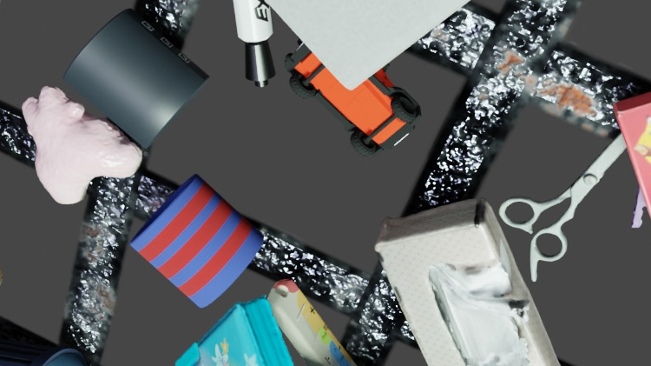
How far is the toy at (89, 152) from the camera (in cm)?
64.2
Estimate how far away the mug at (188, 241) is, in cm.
65.1
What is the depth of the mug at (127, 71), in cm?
60.1
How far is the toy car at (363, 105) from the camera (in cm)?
55.7
